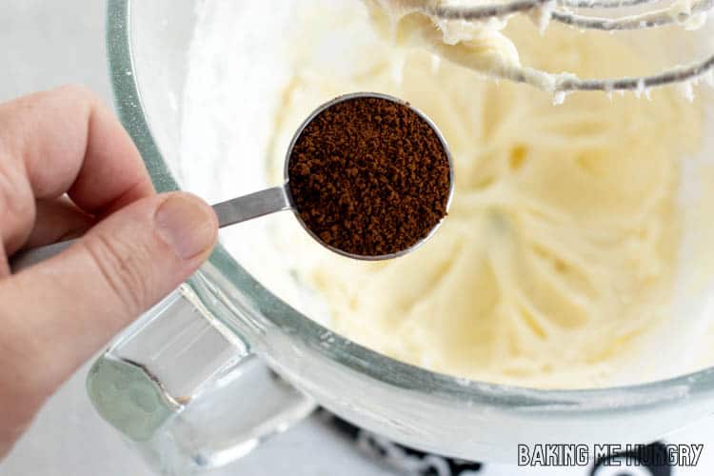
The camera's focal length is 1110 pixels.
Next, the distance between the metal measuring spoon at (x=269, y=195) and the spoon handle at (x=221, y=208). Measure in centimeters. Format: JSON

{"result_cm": 1.9}

